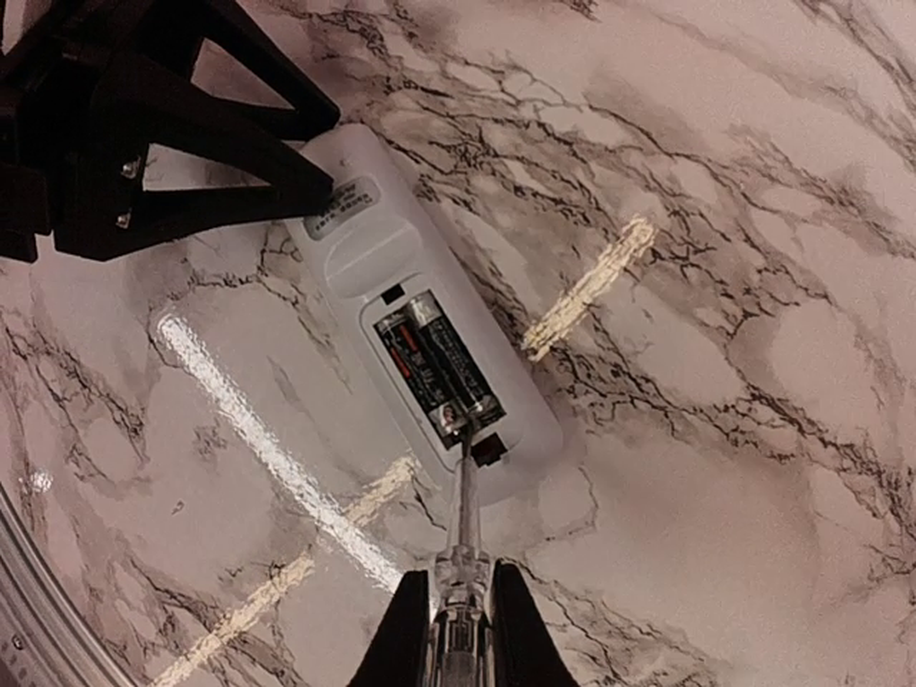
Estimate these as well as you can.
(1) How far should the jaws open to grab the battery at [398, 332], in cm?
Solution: 1.1 centimeters
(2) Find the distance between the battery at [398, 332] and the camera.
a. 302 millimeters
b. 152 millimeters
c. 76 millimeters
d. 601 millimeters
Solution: b
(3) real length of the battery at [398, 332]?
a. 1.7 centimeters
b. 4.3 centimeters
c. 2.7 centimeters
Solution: b
